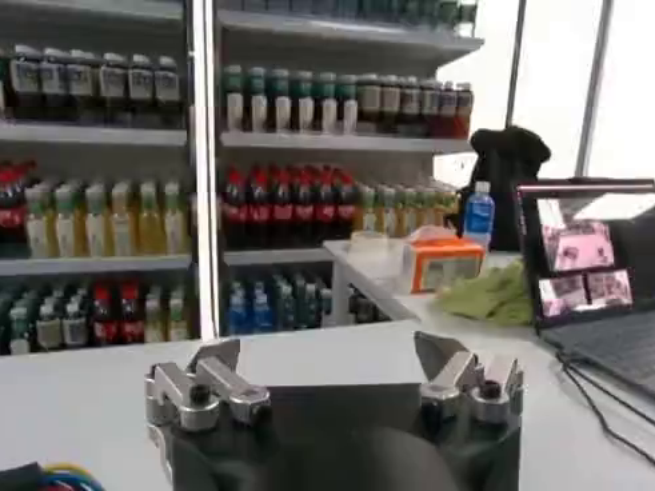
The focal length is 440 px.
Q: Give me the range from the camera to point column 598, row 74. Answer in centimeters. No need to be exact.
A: Depth: 229 centimeters.
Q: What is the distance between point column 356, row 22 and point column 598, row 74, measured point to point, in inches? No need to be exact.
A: Best guess: 63 inches.
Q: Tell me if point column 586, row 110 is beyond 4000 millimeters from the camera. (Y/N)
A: N
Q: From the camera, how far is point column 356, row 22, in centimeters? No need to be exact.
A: Its depth is about 141 centimeters.
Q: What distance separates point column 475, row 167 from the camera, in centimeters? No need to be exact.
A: About 133 centimeters.
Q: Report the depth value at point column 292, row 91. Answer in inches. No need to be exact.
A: About 54 inches from the camera.
